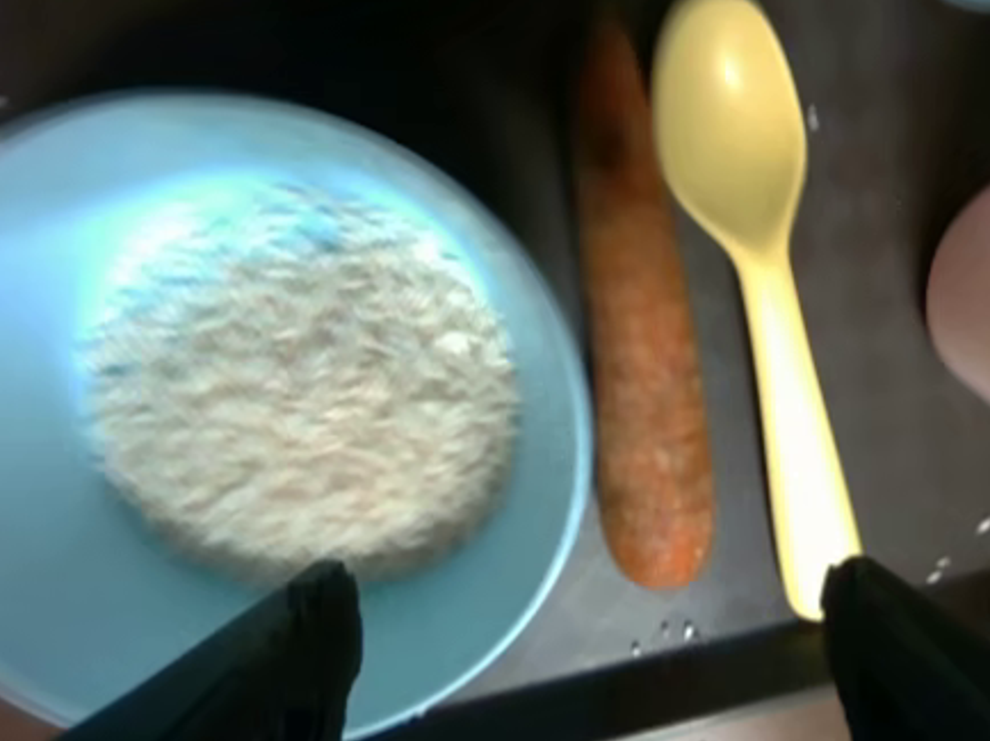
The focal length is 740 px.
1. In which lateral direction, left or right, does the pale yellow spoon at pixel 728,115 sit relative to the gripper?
From what I can see, right.
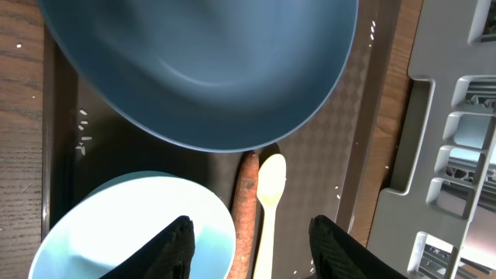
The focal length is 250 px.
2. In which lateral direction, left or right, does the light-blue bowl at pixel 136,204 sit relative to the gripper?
From what I can see, left.
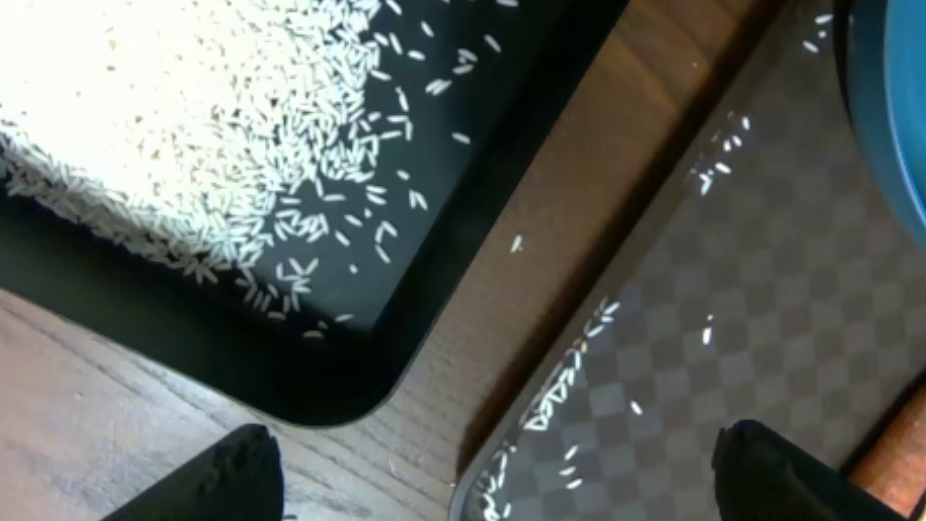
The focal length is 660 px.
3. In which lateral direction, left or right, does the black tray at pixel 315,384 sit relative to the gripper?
From what I can see, left.
